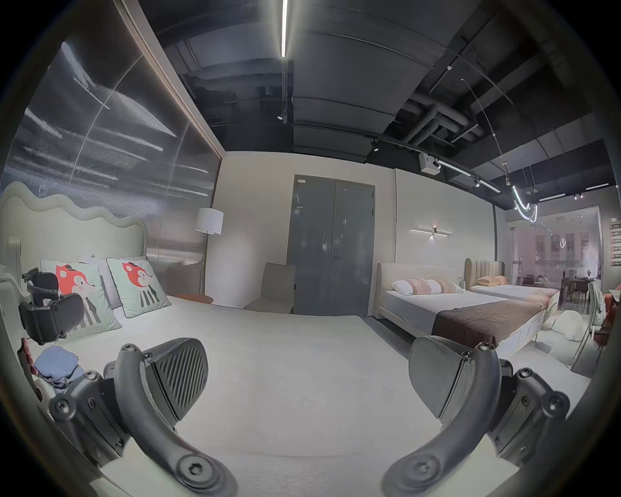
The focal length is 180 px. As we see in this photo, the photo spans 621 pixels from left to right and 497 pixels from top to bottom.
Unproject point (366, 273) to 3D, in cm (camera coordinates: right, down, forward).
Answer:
(94.9, 41.6, 302.8)

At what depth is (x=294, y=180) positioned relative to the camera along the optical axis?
9.730 feet

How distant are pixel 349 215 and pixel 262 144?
80.52 inches

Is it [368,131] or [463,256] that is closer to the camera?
[368,131]

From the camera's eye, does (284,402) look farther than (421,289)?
No

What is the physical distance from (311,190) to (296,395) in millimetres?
2920

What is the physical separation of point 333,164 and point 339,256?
1.635m

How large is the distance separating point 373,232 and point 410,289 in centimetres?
115.9

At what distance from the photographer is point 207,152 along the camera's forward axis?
2.337 metres

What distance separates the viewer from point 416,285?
2.504 meters

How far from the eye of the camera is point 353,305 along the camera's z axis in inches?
117.79

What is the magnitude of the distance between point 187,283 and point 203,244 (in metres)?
0.730

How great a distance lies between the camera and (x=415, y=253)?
10.128ft

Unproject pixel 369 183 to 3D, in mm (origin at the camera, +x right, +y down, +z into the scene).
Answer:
(1077, -1194, 3103)

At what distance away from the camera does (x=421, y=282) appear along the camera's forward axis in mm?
2563

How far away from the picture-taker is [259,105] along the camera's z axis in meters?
2.731

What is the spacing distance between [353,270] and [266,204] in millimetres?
1797

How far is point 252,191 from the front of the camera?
288.4 centimetres

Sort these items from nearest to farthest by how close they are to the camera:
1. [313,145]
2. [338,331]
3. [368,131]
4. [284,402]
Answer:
1. [284,402]
2. [338,331]
3. [368,131]
4. [313,145]

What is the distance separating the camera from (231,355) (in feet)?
2.109

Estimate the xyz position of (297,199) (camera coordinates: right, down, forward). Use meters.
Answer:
(-0.214, -0.821, 2.958)

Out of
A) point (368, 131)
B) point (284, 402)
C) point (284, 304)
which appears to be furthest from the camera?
point (368, 131)

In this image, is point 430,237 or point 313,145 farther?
point 430,237
